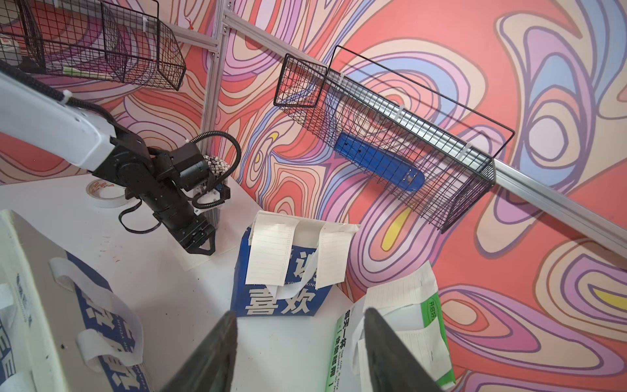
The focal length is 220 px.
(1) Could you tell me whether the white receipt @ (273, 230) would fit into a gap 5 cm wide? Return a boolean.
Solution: False
